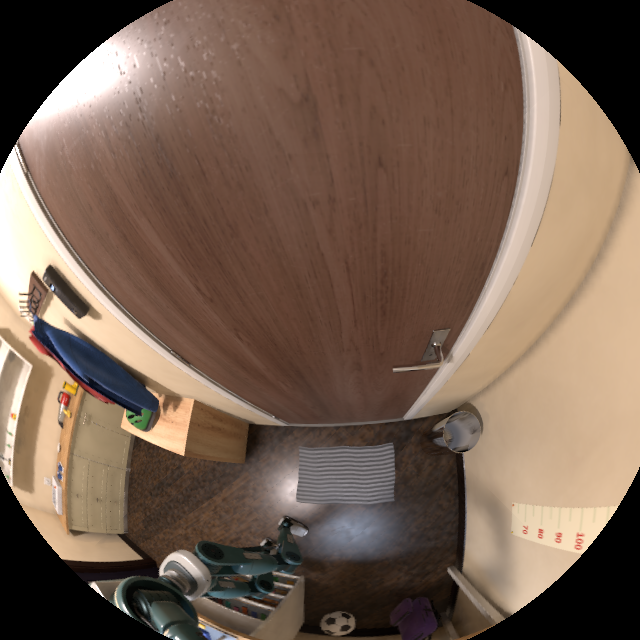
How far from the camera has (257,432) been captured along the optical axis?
137.1 cm

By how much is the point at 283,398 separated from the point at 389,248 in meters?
0.742

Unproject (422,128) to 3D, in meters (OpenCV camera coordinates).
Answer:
(0.103, -0.193, 0.134)

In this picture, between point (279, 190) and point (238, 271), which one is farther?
point (238, 271)

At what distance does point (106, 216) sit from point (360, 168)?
38.5 cm

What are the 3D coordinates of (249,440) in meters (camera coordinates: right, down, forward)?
(-0.523, 0.893, 1.340)

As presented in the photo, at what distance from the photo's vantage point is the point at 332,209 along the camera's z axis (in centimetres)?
22.3

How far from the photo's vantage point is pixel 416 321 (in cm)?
39.0

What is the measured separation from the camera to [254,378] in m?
0.652

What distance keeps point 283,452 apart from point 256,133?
5.149 ft

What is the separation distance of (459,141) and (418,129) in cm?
5.1

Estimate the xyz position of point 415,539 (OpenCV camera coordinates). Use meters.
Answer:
(0.586, 1.346, 0.696)

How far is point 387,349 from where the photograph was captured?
0.479 m

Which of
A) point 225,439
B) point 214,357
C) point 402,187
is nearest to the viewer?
point 402,187

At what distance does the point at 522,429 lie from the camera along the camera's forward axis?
44.8 cm

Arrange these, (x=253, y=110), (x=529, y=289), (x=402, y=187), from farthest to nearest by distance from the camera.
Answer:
(x=529, y=289) → (x=402, y=187) → (x=253, y=110)

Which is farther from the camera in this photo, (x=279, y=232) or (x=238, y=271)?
(x=238, y=271)

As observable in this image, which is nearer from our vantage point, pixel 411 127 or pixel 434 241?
pixel 411 127

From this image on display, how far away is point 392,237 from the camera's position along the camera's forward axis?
0.249 m

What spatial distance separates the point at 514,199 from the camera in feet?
0.550

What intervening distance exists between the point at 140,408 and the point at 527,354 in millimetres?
1719

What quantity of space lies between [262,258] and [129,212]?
230 mm

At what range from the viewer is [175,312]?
15.03 inches
